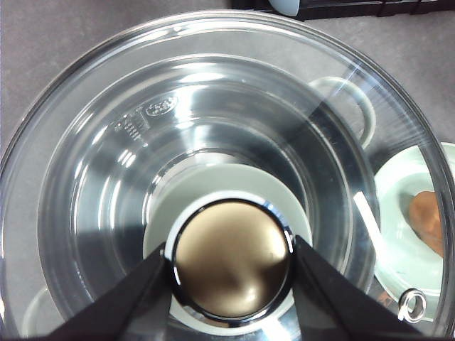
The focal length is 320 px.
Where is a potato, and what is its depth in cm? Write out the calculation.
Location: (430, 216)
Endpoints: (420, 192), (429, 246)
Size in the image = sqrt((429 - 420)^2 + (246 - 192)^2) = 55 px
Actual size ≈ 6.5 cm
Distance from the camera = focal length * actual size / size in the image = 320 * 6.5 / 55 = 37.8 cm
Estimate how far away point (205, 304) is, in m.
0.108
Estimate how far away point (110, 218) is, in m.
0.264
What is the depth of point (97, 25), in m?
0.389
